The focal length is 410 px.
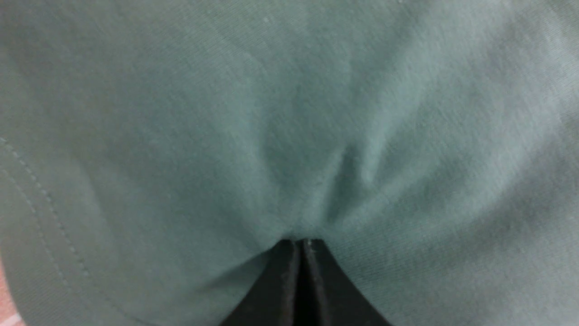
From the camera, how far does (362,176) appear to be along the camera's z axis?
0.107 metres

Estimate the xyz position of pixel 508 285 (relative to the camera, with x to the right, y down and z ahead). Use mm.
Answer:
(59, 32, 111)

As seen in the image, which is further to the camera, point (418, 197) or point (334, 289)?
point (418, 197)

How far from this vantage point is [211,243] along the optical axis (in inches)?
4.58

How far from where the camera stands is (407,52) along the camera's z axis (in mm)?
99

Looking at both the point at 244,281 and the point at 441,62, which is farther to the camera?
the point at 244,281

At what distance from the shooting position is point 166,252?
0.117 metres

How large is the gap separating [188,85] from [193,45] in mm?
10

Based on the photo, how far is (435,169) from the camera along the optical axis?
0.105m

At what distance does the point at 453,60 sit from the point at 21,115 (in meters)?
0.112

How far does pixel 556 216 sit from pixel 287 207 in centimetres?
7.0

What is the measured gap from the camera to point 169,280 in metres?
0.119

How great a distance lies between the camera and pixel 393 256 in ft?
0.369

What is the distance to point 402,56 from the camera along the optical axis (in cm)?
9.9

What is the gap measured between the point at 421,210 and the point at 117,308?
0.300ft

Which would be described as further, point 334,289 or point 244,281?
point 244,281

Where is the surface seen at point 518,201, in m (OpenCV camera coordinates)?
(0.059, 0.009, 0.107)

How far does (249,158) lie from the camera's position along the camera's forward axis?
4.28 inches

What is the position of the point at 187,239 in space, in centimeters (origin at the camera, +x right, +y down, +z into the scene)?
(-2.9, 2.0, 11.6)

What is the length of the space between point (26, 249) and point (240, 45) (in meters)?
0.084
